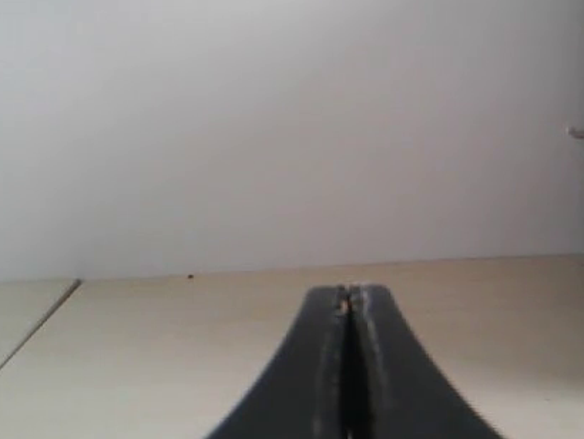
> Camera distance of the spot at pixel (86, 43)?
0.636 m
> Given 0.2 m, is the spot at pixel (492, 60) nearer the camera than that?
no
